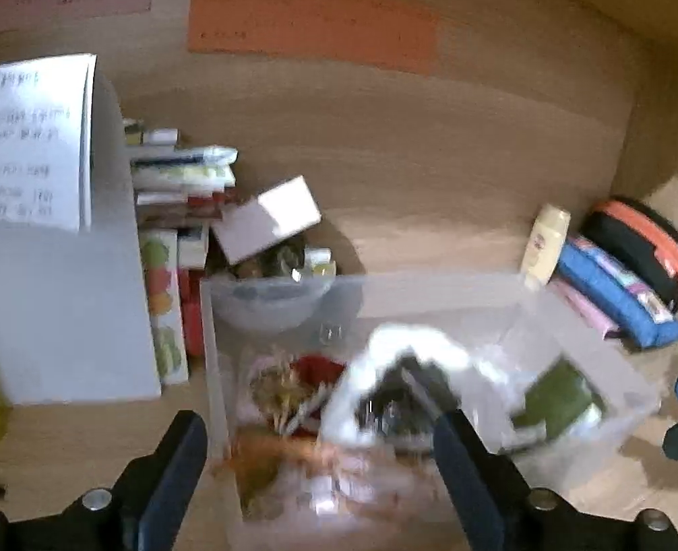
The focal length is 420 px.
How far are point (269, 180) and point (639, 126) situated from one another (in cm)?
46.7

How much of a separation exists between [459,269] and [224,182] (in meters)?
0.31

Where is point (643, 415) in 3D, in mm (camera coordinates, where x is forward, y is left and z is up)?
(188, -184, -78)

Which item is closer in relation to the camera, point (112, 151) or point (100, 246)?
point (112, 151)

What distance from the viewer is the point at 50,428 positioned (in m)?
0.21

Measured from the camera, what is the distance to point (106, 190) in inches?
7.18

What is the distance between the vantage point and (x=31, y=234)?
0.599 feet

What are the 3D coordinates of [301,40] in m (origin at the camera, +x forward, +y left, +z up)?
(0.293, 0.028, 0.189)

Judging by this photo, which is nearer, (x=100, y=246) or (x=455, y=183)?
(x=100, y=246)

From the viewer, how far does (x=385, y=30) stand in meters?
0.31

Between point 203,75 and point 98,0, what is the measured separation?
112mm

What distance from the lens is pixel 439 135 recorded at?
14.59 inches

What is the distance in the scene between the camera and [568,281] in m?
0.43

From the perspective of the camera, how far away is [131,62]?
10.15 inches

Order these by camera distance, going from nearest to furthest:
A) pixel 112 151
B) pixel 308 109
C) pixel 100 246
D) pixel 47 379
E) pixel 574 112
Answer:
pixel 112 151
pixel 100 246
pixel 47 379
pixel 308 109
pixel 574 112

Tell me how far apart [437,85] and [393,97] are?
45 mm

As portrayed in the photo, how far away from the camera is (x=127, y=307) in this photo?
22.3 centimetres

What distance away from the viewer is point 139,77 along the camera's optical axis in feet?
0.87

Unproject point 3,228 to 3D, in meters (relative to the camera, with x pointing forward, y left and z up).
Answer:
(0.176, 0.187, 0.031)

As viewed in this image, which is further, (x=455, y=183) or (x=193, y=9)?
(x=455, y=183)

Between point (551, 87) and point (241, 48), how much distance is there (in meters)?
0.32

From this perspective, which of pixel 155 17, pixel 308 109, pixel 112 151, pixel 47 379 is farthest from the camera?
pixel 308 109
